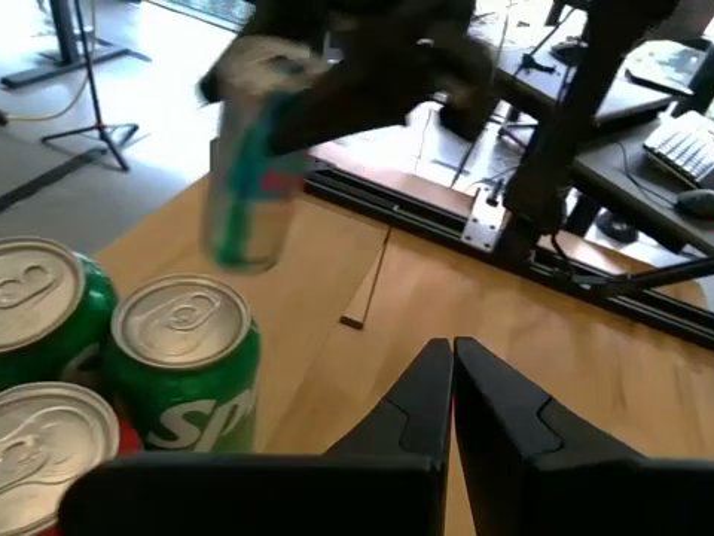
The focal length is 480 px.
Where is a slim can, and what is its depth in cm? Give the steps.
Pixel: (268, 67)
Edge pixels: (217, 146), (305, 163)
Span in pixels = sqrt((305 - 217)**2 + (163 - 146)**2) = 90 px
Physical span ~ 4.7 cm
Distance = focal length * physical span / span in pixels = 480 * 4.7 / 90 = 25.1 cm
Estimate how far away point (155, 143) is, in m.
2.252
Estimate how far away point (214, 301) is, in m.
0.216
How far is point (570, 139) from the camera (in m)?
0.611
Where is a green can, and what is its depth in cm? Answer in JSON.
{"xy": [182, 356], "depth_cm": 19.4}
